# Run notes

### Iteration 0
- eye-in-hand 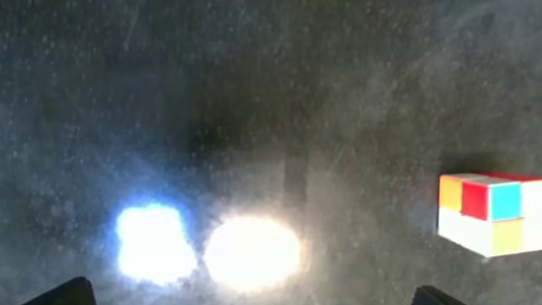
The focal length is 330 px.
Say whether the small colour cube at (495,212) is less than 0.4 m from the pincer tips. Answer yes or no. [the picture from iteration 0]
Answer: Yes

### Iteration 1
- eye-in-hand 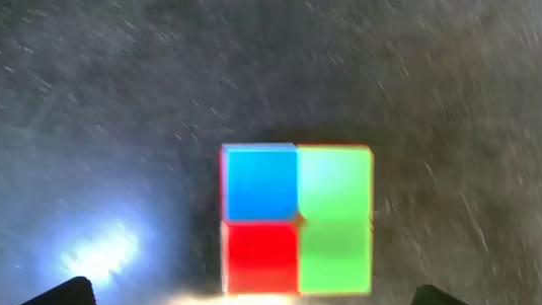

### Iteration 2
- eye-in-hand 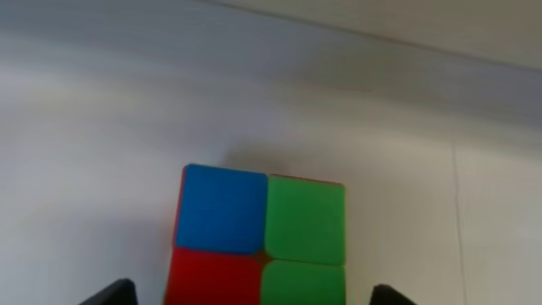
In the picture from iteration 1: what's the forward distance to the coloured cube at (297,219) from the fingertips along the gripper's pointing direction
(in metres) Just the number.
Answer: 0.017

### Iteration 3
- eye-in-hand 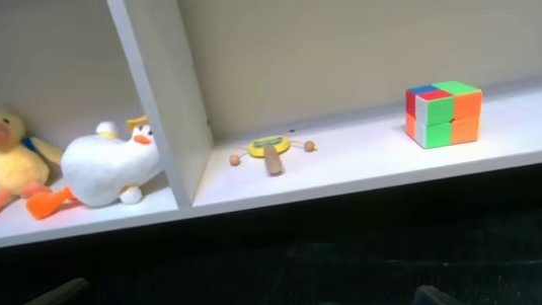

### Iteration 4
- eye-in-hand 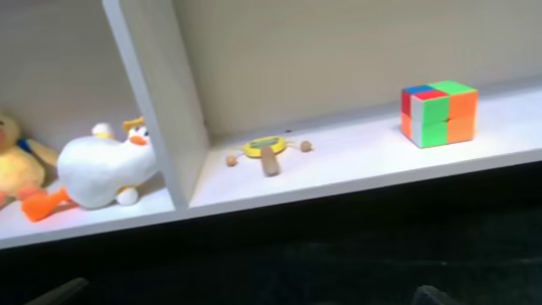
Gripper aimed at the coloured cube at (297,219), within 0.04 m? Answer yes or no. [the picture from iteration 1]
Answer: Yes
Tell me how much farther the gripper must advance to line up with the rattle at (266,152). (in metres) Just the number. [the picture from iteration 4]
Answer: 0.273
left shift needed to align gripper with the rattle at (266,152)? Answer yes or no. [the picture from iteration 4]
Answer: No
